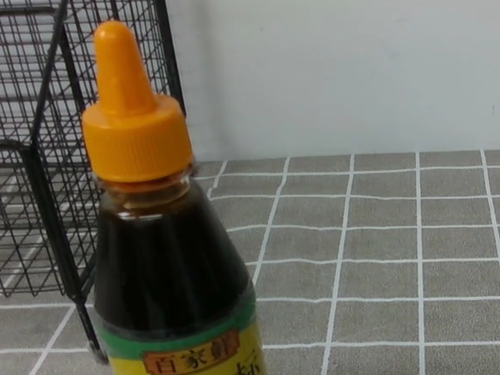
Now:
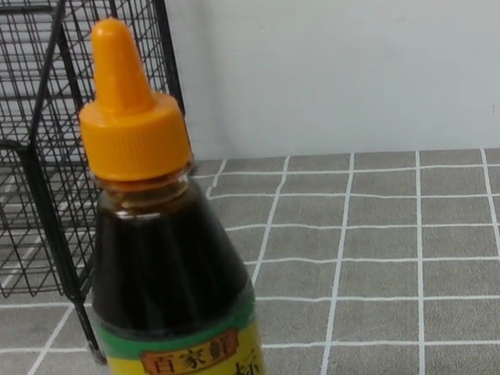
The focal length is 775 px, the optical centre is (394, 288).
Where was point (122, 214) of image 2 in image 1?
[124, 215]
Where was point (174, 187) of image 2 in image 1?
[176, 189]
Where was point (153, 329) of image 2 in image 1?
[155, 329]
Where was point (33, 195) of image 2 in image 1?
[35, 196]
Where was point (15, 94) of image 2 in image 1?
[17, 95]
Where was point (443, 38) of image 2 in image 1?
[444, 40]
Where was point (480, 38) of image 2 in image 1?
[480, 39]
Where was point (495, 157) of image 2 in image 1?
[495, 158]
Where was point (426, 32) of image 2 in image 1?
[426, 33]
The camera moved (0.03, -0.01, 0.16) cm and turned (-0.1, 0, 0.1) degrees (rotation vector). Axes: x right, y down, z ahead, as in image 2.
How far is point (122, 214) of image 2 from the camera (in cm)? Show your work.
In image 1: (124, 215)
Lens distortion: small
Without the rotation = (124, 215) rotated by (0.1, 0, -0.1) degrees = (124, 214)
Disparity in x = 124 - 122 = 2 px, too small to triangulate
Depth by eye: about 25.4 cm
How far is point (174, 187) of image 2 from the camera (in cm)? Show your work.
In image 1: (176, 189)
Lens distortion: small
Without the rotation = (176, 189) rotated by (0.1, 0, -0.1) degrees = (176, 188)
Disparity in x = 176 - 174 = 2 px, too small to triangulate
Depth by eye: about 25.8 cm
